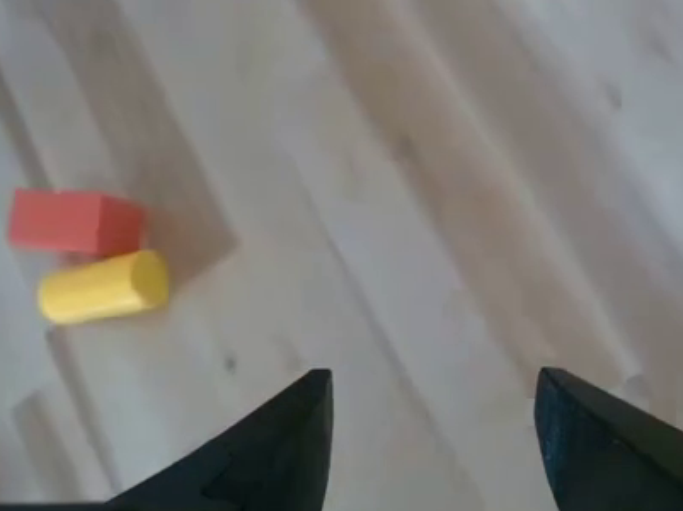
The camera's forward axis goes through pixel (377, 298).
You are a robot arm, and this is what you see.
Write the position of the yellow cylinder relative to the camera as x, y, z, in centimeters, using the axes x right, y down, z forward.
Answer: (-13.8, -0.6, 27.4)
